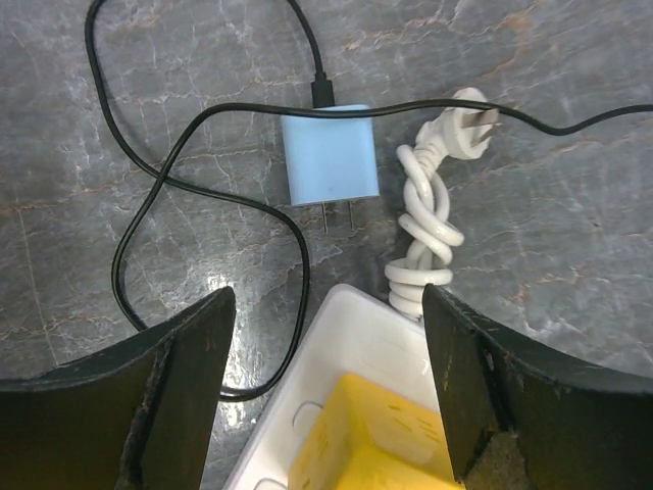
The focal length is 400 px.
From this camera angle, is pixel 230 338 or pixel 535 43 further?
pixel 535 43

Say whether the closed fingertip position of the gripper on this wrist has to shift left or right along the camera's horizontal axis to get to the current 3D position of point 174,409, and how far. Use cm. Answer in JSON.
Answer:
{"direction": "left", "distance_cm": 3.5}

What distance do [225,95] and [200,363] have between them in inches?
5.67

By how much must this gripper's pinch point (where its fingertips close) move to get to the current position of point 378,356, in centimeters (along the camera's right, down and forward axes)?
(2.2, 3.1, 3.2)

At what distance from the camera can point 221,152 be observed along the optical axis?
0.670ft

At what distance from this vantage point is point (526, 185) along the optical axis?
8.35 inches

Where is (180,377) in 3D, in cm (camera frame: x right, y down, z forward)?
(-3.7, 3.2, 9.6)

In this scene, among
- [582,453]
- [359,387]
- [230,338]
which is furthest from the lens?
[359,387]

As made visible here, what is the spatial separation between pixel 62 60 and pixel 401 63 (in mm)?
171

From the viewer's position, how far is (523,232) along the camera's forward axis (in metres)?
0.21

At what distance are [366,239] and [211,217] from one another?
3.19 inches

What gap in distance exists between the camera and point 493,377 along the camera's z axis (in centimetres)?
8.4

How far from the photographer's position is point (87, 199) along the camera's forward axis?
7.98 inches

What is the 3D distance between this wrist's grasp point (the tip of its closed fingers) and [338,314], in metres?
0.04

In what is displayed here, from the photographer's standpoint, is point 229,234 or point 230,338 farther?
point 229,234

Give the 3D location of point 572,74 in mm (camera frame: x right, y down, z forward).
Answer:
(128, -92, 210)

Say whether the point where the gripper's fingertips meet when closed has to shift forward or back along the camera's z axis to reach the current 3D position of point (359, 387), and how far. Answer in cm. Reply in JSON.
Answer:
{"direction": "forward", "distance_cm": 3.2}

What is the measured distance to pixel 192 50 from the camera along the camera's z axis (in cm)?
20.1

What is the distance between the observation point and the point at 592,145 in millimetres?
213

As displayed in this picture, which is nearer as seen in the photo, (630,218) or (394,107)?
(394,107)

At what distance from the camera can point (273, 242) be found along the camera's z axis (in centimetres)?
20.8

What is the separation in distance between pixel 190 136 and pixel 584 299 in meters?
0.23

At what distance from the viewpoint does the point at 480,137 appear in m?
0.19

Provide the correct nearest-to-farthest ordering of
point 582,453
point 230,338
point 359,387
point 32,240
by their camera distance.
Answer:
point 582,453, point 230,338, point 359,387, point 32,240

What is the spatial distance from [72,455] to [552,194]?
22.7 centimetres

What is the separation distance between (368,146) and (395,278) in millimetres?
62

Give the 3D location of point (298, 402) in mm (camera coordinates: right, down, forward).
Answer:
(-16, 72, 183)
